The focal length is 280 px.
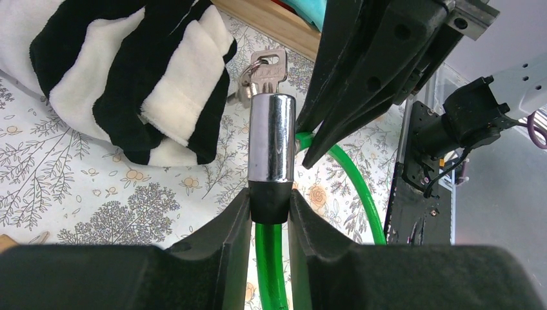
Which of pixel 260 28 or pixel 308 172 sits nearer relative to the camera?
pixel 308 172

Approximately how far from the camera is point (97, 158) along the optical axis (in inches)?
11.46

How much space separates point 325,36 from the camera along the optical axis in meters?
0.154

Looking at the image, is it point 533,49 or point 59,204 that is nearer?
point 59,204

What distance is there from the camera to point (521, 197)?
577 millimetres

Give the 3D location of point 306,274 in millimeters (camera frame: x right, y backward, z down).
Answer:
(8, -68, 29)

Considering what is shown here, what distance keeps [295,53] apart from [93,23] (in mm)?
304

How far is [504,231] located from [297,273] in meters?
0.599

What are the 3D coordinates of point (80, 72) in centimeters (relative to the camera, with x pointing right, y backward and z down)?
(-19.2, -27.1, -8.4)

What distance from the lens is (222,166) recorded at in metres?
0.343

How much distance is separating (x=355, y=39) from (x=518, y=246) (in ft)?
1.921

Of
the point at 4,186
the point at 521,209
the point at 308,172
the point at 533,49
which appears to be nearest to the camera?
the point at 4,186

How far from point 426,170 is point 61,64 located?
1.714 feet

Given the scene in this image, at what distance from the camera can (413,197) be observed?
17.74 inches

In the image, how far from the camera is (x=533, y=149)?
2.262 ft

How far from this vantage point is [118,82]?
0.264 m

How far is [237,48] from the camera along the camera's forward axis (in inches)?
16.38

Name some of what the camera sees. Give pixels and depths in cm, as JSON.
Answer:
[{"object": "silver key", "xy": [268, 69], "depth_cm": 13.4}]
